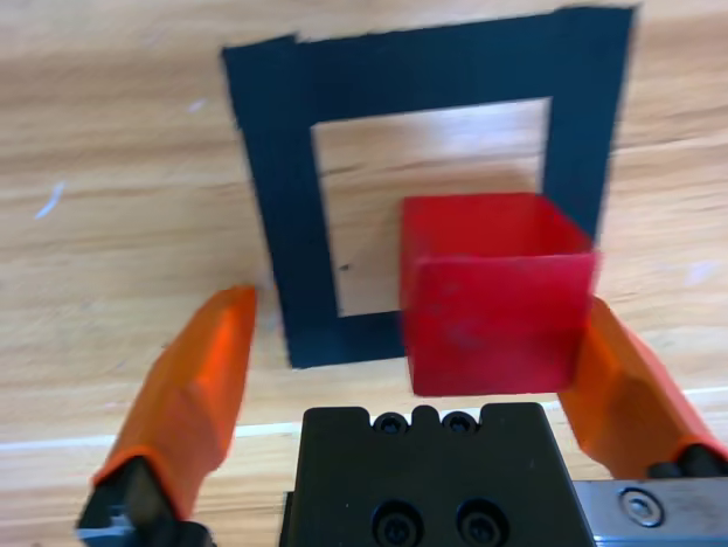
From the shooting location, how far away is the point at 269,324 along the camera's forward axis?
6.07 inches

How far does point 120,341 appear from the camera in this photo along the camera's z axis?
6.18 inches

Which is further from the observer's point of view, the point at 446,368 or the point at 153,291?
the point at 153,291

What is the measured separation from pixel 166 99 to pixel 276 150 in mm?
31

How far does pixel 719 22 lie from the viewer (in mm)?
112

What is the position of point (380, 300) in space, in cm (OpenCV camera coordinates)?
(0.5, 0.9, 15.0)

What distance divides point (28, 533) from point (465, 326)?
232mm

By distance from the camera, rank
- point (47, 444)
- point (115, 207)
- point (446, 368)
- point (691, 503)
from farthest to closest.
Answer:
point (47, 444) → point (115, 207) → point (446, 368) → point (691, 503)

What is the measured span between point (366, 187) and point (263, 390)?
8.6 centimetres

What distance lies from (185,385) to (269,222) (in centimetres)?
5.8

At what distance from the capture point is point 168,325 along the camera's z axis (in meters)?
0.15

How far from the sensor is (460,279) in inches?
3.86

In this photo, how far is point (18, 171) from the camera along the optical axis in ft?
0.42

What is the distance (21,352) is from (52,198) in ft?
0.21

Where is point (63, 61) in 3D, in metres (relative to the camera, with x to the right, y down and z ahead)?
(-0.075, -0.053, 0.115)

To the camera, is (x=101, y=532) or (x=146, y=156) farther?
(x=146, y=156)

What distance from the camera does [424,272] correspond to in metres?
0.10

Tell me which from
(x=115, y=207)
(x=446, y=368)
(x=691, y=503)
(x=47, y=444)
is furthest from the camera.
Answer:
(x=47, y=444)

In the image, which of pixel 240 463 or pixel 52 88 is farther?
pixel 240 463

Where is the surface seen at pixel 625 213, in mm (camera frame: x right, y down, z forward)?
(78, -18, 136)

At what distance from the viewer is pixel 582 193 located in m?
0.13

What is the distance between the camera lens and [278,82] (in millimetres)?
118

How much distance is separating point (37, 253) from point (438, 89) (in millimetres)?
128
